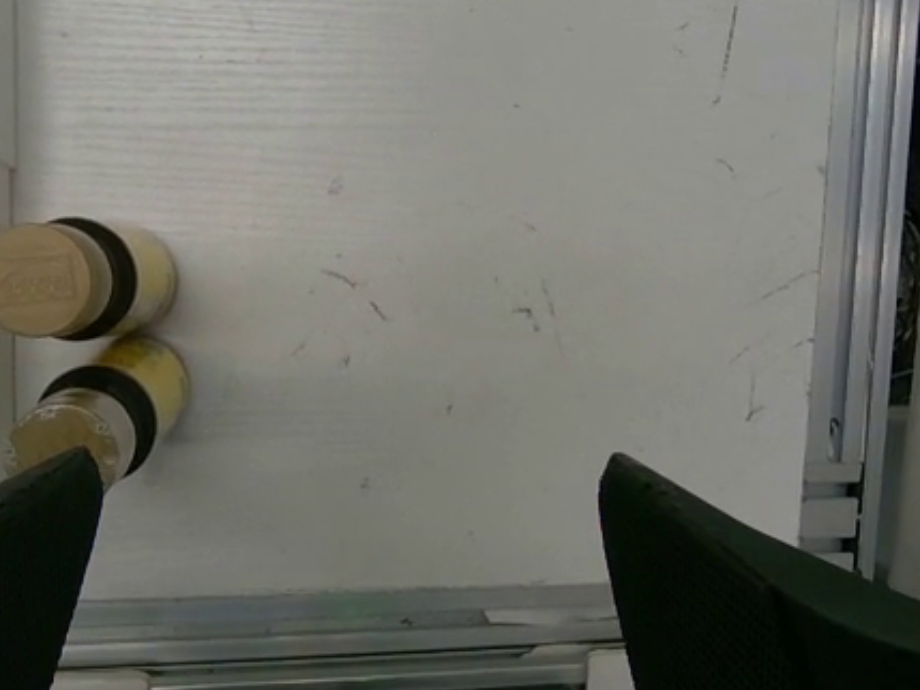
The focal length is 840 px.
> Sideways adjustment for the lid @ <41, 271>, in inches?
3.0 in left.
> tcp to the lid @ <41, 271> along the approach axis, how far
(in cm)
6.5 cm.
